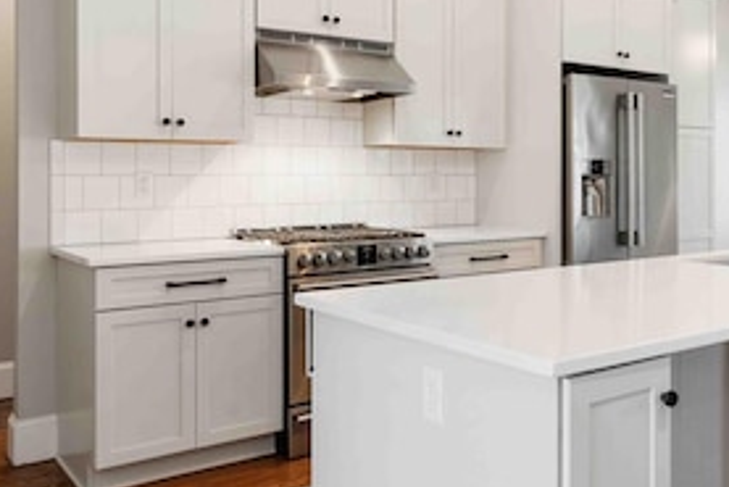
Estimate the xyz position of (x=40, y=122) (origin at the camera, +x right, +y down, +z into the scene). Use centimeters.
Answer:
(-136, -54, 398)

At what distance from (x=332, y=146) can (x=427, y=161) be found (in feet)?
2.05

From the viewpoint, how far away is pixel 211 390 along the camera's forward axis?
379 centimetres

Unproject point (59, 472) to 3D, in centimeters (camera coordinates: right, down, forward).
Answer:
(-120, 90, 393)

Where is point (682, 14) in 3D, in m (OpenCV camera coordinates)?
(2.04, -1.46, 5.31)

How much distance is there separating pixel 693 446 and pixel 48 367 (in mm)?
2810

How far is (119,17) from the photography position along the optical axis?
376 centimetres

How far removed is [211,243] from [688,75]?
126 inches

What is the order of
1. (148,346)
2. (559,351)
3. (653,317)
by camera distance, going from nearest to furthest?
(559,351)
(653,317)
(148,346)

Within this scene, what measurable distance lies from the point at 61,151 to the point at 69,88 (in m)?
0.33

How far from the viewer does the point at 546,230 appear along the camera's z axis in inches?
184

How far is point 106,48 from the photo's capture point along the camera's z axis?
148 inches

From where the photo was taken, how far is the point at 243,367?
385 centimetres

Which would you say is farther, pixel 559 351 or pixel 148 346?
pixel 148 346

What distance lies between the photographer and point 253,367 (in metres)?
3.87

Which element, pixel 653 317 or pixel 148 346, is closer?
pixel 653 317

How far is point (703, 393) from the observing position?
91.4 inches

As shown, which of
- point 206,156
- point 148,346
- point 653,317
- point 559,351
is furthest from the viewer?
point 206,156

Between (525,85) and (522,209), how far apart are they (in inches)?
27.3

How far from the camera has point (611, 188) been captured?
473cm

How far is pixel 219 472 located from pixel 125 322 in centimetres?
76

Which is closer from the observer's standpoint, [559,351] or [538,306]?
[559,351]

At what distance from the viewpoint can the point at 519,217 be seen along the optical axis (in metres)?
4.87
